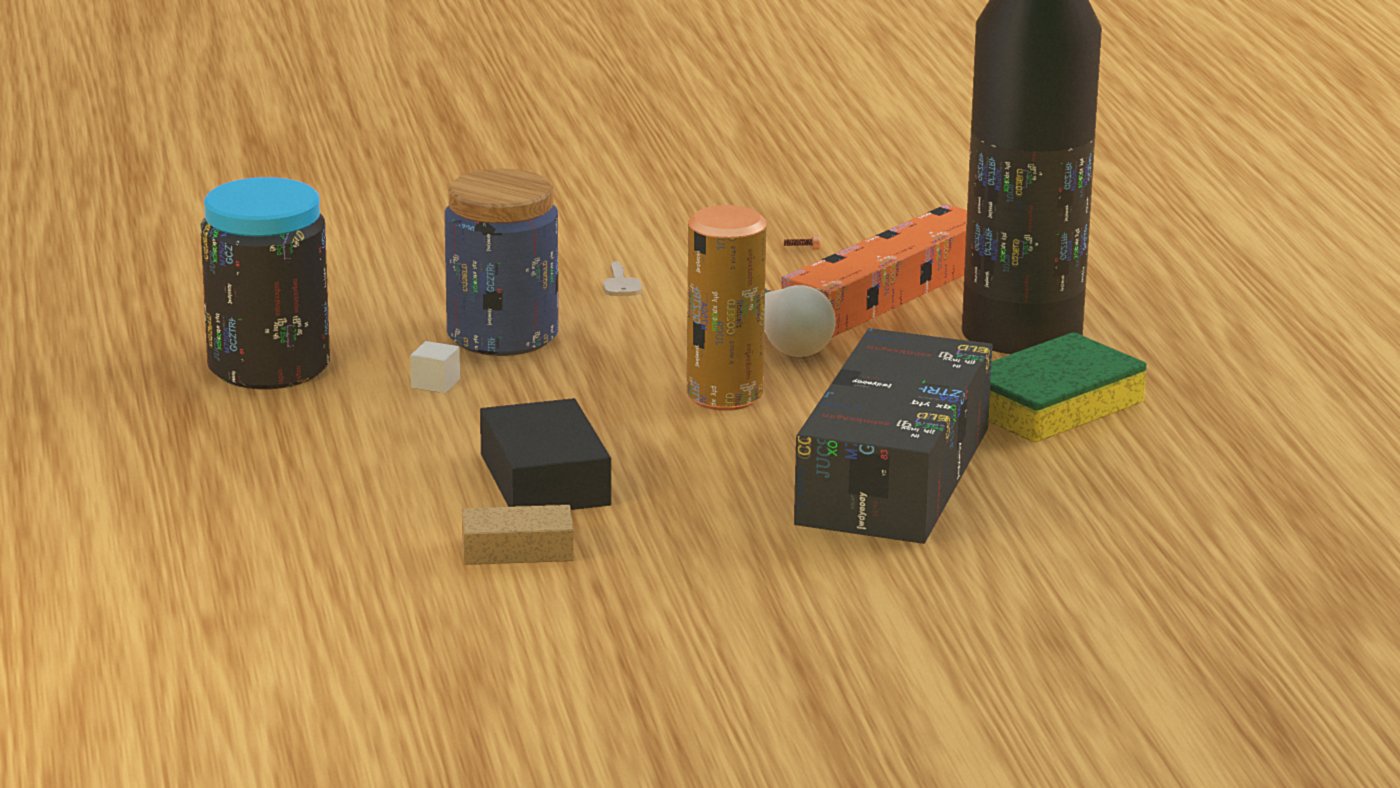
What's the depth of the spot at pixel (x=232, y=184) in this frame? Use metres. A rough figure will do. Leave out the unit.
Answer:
2.4
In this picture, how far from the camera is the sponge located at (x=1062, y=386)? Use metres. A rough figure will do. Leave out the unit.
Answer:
2.3
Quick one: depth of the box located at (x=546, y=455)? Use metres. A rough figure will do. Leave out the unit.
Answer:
2.2
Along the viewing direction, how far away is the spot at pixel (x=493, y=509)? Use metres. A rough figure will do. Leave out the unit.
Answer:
2.2
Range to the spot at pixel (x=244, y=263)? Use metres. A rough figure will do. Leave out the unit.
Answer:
2.3
